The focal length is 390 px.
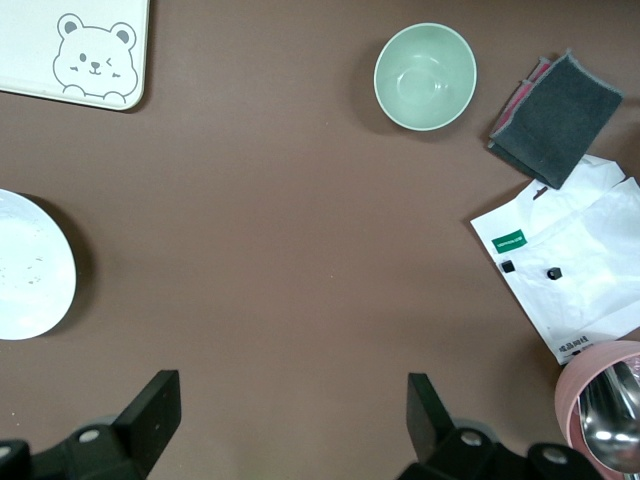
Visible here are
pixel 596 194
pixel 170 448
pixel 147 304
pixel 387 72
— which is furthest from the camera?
pixel 170 448

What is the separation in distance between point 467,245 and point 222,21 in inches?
17.61

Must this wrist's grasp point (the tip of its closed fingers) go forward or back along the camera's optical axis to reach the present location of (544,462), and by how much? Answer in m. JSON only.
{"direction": "back", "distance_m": 0.069}

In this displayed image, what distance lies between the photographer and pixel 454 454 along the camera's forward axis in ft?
0.324

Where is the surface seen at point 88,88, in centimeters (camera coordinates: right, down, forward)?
(-31.9, -20.9, 52.2)

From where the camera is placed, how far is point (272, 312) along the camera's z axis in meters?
0.579

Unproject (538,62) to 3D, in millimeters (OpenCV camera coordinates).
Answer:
(278, -231, 494)

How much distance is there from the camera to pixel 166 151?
538 mm

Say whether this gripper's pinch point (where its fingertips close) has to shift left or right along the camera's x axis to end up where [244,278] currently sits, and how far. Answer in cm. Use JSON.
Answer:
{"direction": "left", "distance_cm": 10.4}

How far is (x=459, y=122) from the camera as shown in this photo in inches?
20.18

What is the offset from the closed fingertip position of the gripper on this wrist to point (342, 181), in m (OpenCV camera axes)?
(0.038, -0.143, 0.371)

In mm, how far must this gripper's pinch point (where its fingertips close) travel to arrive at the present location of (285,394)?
480

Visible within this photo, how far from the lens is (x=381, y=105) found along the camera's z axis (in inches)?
18.52

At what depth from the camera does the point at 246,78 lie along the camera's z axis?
1.685ft

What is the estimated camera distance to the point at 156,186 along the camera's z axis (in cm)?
54.8

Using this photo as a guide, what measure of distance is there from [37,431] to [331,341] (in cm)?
51.9

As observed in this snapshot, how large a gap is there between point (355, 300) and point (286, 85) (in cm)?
31.5

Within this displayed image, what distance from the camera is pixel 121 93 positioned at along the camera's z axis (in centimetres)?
52.1

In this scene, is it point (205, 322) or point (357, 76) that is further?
point (205, 322)

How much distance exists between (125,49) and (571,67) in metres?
0.578

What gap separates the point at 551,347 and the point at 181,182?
589mm

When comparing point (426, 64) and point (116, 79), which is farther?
point (116, 79)

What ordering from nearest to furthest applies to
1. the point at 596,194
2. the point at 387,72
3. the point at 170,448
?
the point at 387,72
the point at 596,194
the point at 170,448

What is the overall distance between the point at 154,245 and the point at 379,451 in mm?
477

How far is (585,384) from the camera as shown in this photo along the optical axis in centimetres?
47.7

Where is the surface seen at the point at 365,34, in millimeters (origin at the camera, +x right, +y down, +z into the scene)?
(55, -267, 496)

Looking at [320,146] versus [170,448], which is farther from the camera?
[170,448]
